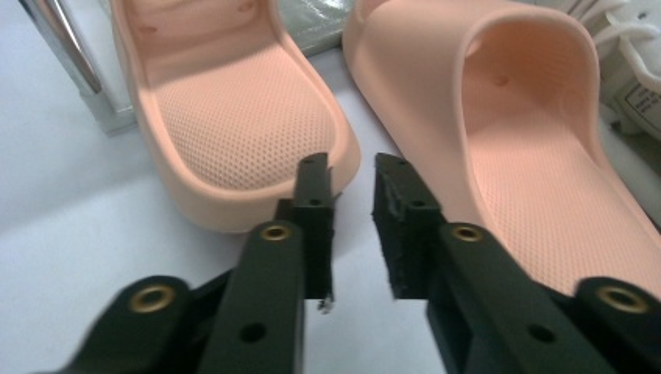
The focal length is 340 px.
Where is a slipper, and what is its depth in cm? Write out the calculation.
Position in the image: (239, 112)
Endpoints: (141, 131), (307, 63)
Span in the image = √((307 - 141)² + (131 - 63)²) = 179 px
True span ≈ 8.8 cm
Distance from the camera = focal length × true span / span in the image = 340 × 8.8 / 179 = 16.7 cm
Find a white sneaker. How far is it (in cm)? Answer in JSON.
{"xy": [621, 21], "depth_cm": 17.0}
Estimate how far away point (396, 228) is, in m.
0.088
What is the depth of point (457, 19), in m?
0.146
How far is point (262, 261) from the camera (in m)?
0.067
